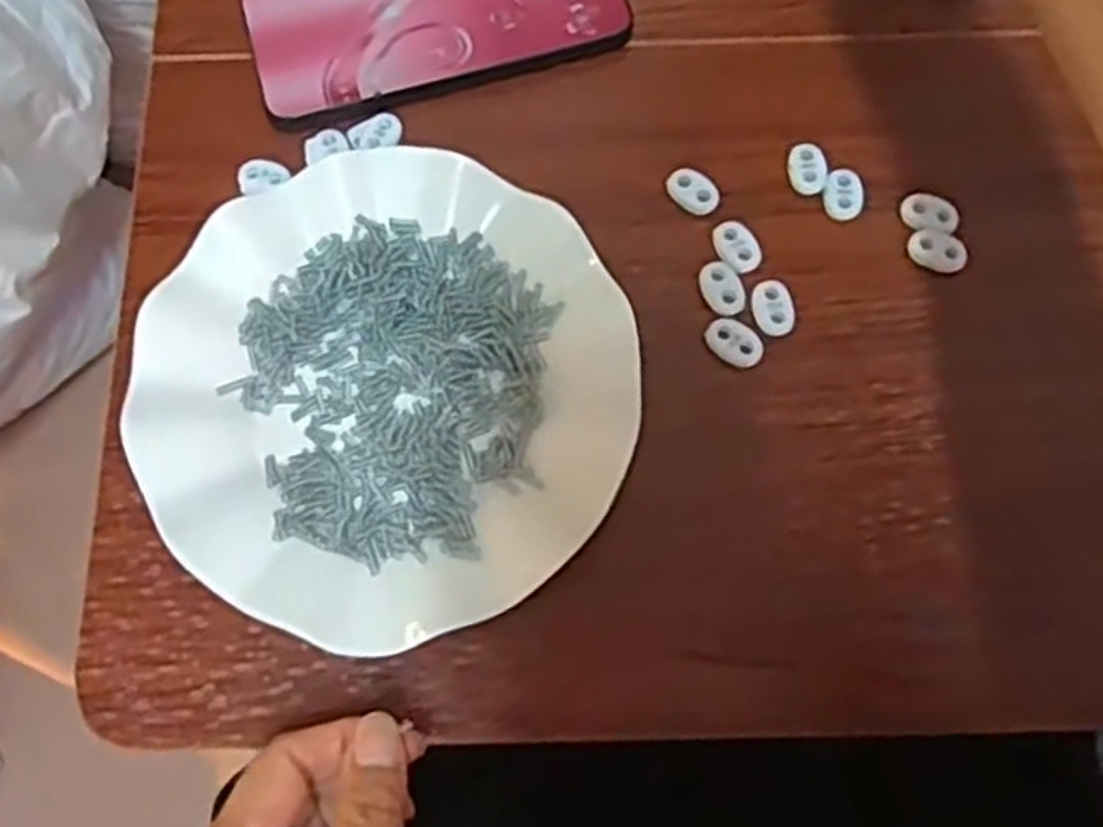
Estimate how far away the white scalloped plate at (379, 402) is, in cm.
40.8
